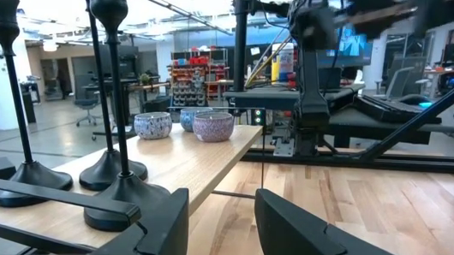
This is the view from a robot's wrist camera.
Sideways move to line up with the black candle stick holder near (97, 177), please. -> Left by 11.8 cm
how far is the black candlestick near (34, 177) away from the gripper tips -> 24.2 cm
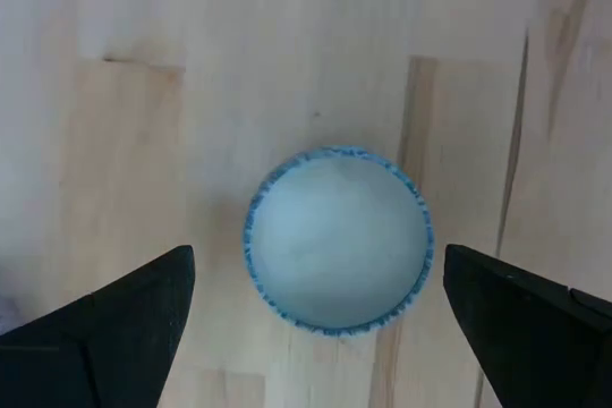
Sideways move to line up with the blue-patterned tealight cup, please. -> Right by 0.4 cm
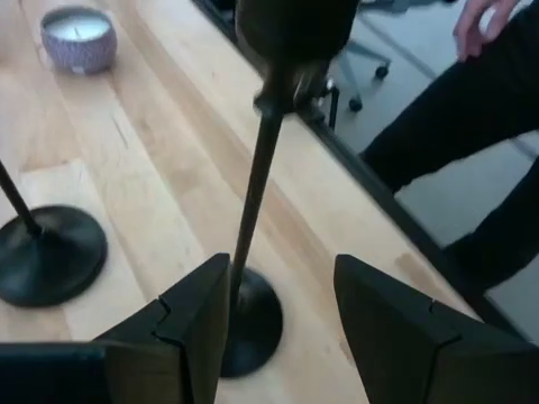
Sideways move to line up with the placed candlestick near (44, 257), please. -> Left by 13.8 cm
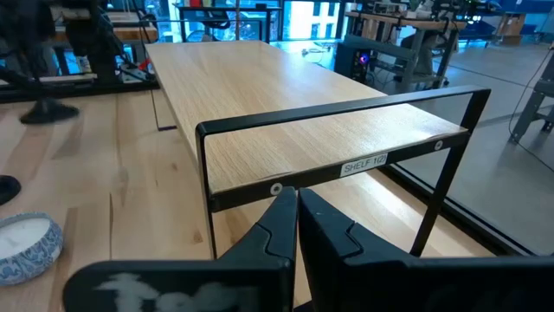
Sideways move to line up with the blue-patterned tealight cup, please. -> Left by 22.8 cm
